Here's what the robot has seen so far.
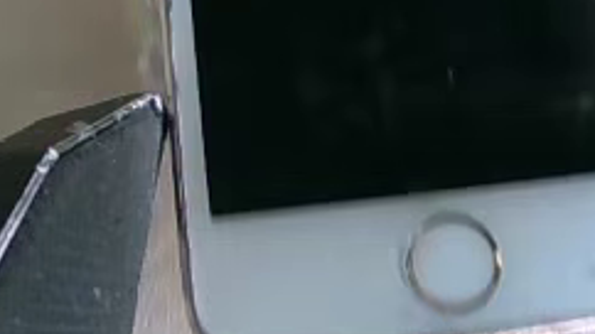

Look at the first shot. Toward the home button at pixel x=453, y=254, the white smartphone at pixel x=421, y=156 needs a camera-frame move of 3 millimetres right, 11 millimetres down and 2 millimetres back.
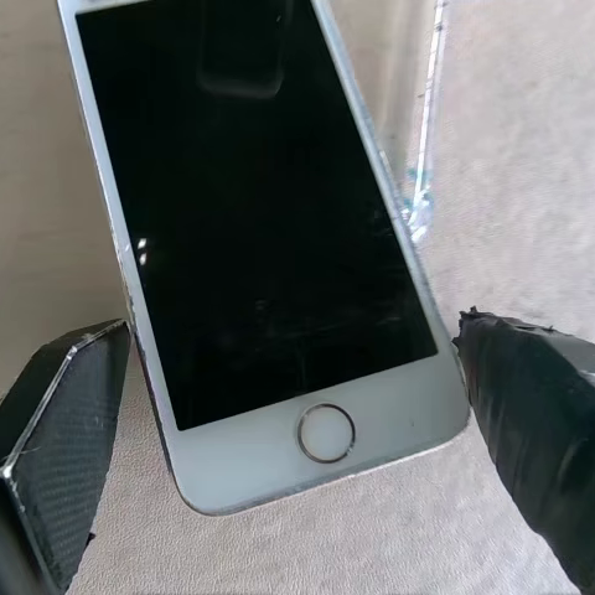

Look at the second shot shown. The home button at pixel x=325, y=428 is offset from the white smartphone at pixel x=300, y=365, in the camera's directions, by 4 millimetres right, 11 millimetres down and 3 millimetres back.
